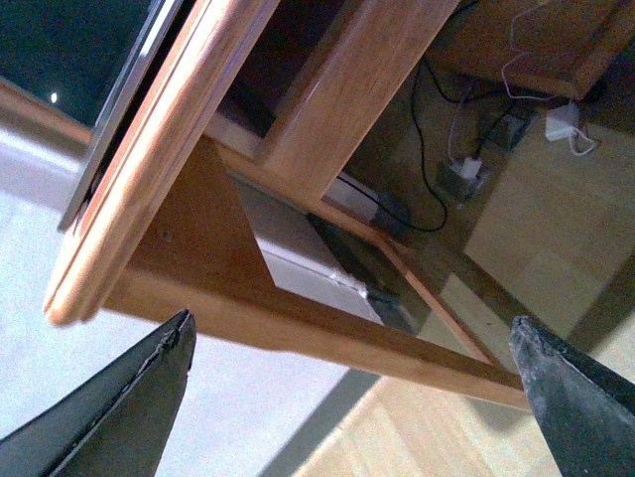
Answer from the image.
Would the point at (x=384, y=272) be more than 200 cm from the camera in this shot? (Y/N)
N

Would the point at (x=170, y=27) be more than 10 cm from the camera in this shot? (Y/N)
Y

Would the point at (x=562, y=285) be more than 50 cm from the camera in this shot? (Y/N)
Y

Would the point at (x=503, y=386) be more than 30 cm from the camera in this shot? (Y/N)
Y

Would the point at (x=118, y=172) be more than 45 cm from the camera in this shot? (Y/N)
N

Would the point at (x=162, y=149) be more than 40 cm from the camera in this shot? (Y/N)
N

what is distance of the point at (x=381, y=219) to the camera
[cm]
97.2 cm from the camera.

